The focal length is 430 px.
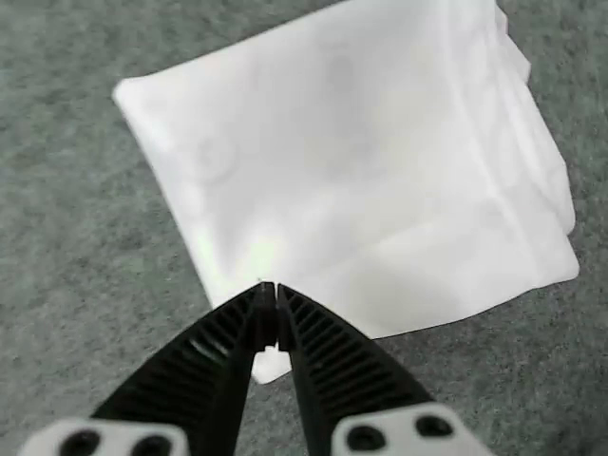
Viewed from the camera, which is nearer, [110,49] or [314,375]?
[314,375]

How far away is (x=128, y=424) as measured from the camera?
76mm

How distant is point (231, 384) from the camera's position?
95mm

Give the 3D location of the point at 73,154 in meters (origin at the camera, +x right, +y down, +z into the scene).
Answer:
(-0.100, -0.032, 0.197)

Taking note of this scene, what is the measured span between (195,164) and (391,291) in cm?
10.7

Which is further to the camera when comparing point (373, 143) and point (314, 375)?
point (373, 143)

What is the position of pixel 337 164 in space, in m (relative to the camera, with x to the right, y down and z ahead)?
(0.020, -0.028, 0.202)

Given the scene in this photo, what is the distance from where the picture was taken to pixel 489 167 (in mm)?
202

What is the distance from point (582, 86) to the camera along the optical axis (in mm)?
213

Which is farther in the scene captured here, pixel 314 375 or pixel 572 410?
pixel 572 410

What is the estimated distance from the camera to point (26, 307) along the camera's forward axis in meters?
0.200

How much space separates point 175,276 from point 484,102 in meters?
0.164

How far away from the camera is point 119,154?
0.199 meters

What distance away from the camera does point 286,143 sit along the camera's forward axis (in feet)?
0.654

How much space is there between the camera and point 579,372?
223 millimetres

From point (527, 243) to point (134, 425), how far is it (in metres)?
0.185

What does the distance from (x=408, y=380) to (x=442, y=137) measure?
0.470 ft

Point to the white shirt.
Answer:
[361,161]
